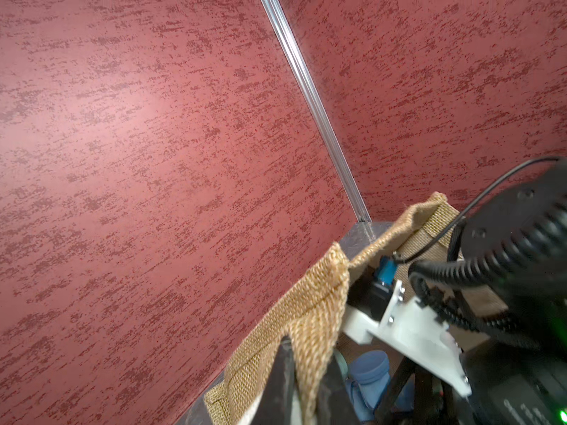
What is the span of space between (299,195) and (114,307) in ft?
1.672

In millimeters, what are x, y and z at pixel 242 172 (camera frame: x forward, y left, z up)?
(653, 107, 100)

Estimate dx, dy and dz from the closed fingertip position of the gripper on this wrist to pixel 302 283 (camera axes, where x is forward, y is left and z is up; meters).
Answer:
(0.013, -0.002, 0.021)

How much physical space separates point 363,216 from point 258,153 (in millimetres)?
454

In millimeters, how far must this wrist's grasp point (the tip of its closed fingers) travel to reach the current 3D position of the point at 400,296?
104

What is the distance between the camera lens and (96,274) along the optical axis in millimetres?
485

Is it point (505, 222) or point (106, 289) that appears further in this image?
point (106, 289)

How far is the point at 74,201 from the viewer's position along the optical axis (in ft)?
1.552

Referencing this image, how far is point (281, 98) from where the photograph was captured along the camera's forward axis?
2.420 feet

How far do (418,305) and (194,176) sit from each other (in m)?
0.539

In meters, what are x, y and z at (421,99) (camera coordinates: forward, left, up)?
(0.562, -0.343, 0.262)

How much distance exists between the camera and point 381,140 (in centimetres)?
69.7

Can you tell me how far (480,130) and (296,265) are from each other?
569 mm

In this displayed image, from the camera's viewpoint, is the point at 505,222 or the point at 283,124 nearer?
the point at 505,222

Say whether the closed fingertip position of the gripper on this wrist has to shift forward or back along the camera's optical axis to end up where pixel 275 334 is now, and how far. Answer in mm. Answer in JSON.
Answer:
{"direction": "forward", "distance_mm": 25}

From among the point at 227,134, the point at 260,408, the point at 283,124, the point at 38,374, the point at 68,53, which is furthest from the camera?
the point at 283,124

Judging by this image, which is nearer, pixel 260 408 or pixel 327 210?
pixel 260 408

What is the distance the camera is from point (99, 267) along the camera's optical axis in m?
0.488

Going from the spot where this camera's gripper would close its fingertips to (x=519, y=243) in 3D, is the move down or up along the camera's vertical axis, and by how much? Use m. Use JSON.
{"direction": "up", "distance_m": 0.038}

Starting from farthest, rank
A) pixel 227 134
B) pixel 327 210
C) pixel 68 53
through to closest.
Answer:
pixel 327 210 → pixel 227 134 → pixel 68 53

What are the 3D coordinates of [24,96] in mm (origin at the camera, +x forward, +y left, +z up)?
(444, 437, 184)

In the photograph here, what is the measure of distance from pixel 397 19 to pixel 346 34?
0.138m

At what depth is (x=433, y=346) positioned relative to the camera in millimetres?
154

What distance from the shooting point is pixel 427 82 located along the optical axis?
1.758 ft

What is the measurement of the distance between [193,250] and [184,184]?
0.476 ft

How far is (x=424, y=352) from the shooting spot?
15.1 centimetres

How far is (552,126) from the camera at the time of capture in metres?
0.418
